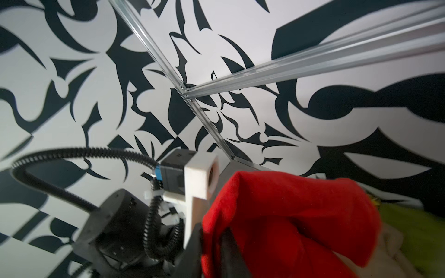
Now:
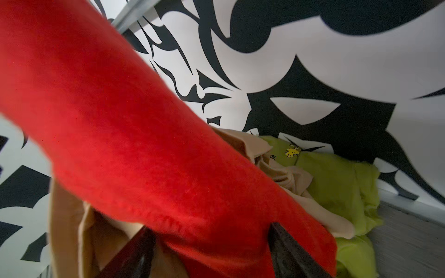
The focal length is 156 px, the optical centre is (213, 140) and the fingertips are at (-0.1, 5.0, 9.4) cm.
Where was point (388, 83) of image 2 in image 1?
out of view
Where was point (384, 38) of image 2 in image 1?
out of view
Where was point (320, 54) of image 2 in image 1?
[406, 131]
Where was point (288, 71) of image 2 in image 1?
[368, 136]
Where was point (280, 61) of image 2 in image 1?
[360, 130]
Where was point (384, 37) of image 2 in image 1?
out of view
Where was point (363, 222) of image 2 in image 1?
out of view
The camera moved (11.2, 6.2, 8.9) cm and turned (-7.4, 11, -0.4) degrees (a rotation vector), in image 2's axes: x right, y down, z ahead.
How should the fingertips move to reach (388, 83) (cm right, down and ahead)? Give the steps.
Match in image 1: out of view, so can't triangulate
Depth: about 18.8 cm
Right of the camera: about 21.1 cm
Down from the camera: about -6.4 cm
Offset = (right, down, depth) - fingertips = (21.1, -6.4, 18.8) - (-0.1, 5.0, 9.4) = (21.2, -11.4, 9.4) cm
Is that point where the fingertips would close? no
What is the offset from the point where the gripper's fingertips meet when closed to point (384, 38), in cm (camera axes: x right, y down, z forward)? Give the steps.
Match in image 1: out of view, so can't triangulate
Depth: about 16.5 cm
Right of the camera: about 18.1 cm
Down from the camera: about -10.1 cm
Offset = (right, down, depth) - fingertips = (18.1, -10.1, 16.5) - (-0.1, 5.0, 9.4) = (18.2, -15.1, 7.1) cm
Is that point where the fingertips would close? no
